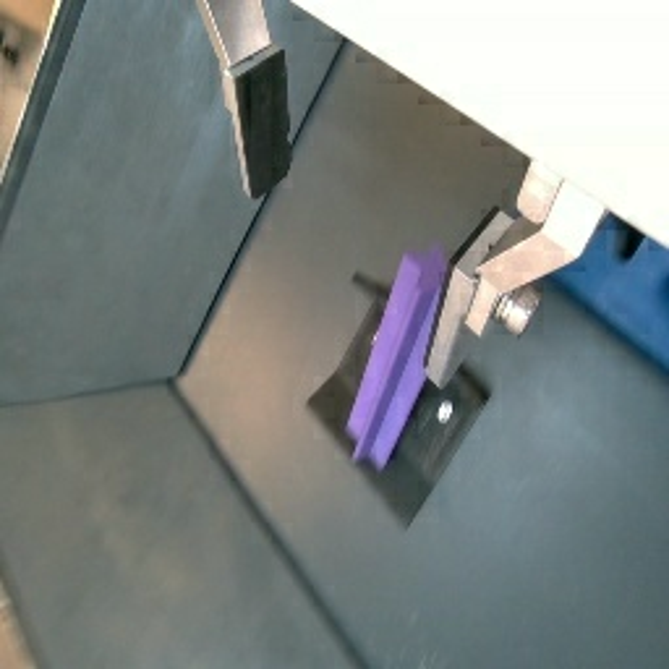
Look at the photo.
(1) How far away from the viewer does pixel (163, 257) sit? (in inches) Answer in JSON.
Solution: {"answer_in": 17.2}
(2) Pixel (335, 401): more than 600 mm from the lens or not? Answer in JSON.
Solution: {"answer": false}
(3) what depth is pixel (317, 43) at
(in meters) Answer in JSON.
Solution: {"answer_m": 0.399}
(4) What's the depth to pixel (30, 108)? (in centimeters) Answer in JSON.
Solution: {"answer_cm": 38.5}
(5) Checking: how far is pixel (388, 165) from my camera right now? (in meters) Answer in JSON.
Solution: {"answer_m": 0.386}
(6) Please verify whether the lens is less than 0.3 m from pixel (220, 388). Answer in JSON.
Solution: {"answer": false}
